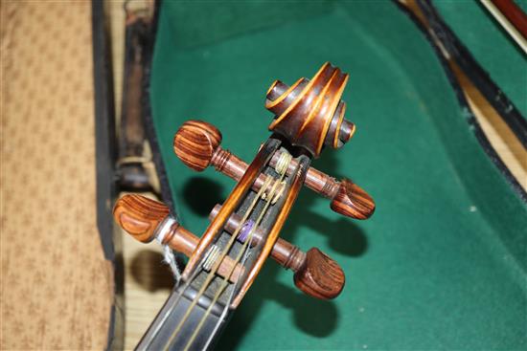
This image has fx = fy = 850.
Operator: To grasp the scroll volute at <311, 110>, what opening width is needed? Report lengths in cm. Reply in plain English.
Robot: Maybe 4.2 centimeters.
